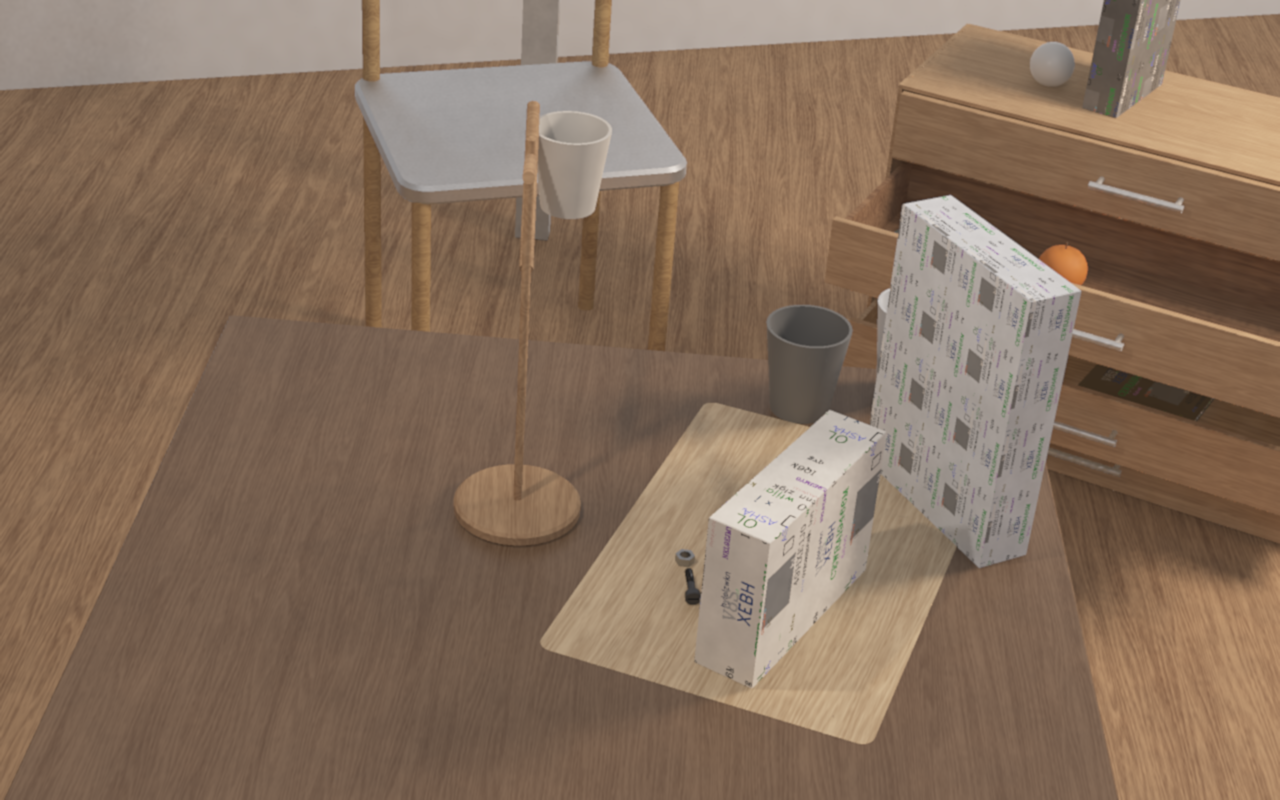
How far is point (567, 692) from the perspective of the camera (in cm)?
167.7

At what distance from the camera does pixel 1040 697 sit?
1.712 meters

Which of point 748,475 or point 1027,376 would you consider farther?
point 748,475

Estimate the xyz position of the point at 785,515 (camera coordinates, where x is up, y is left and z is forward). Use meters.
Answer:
(-0.096, -0.122, 1.647)

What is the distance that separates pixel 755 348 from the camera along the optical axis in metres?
3.411

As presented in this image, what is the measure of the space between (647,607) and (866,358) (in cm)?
136.2

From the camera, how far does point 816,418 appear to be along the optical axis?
2.060 metres

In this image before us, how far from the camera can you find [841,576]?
5.896ft

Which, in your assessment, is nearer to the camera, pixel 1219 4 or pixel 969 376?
pixel 969 376

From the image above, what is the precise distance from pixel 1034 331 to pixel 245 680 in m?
0.744

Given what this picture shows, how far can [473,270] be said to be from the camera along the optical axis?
3582mm

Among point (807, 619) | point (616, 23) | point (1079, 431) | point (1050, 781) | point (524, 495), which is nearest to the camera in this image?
point (1050, 781)

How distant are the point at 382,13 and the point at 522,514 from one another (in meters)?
2.624

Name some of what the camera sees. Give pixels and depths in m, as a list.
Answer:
- bolt (691, 589): 1.784 m
- box (788, 547): 1.653 m

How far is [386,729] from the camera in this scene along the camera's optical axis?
1.624m

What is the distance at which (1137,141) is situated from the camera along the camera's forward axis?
2843 millimetres

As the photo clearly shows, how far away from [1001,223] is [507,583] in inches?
59.14

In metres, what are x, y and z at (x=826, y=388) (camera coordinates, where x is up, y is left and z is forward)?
(0.012, -0.193, 2.038)
